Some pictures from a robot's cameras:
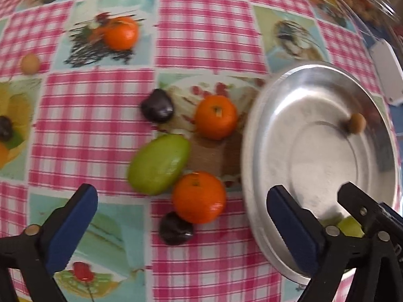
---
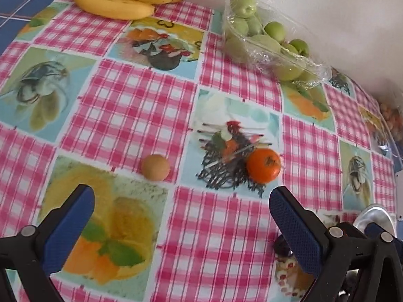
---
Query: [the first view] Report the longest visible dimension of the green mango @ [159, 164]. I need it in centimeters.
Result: 5.5 centimetres
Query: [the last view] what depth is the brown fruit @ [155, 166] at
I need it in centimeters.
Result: 17.9 centimetres
